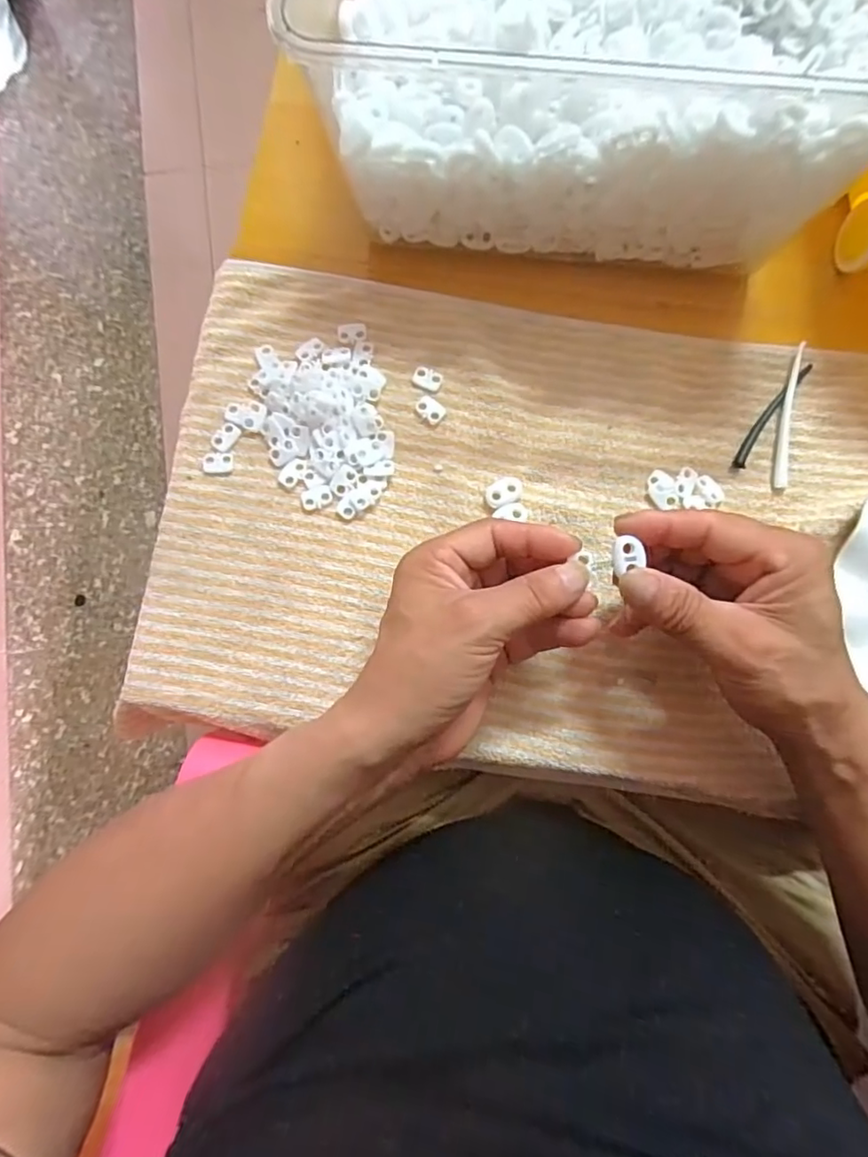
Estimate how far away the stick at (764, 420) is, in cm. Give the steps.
Edge pixels: (805, 364), (733, 471)
Physical span: about 8.0 cm
Span in pixels = sqrt((805 - 733)^2 + (471 - 364)^2) = 129 px
Focal length: about 580 px
Depth = focal length * physical span / span in pixels = 580 * 8.0 / 129 = 36.0 cm
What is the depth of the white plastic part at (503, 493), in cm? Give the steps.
Edge pixels: (484, 499), (522, 485)
Physical span: about 2.5 cm
Span in pixels = sqrt((522 - 484)^2 + (499 - 485)^2) = 40 px
Depth = focal length * physical span / span in pixels = 580 * 2.5 / 40 = 36.2 cm
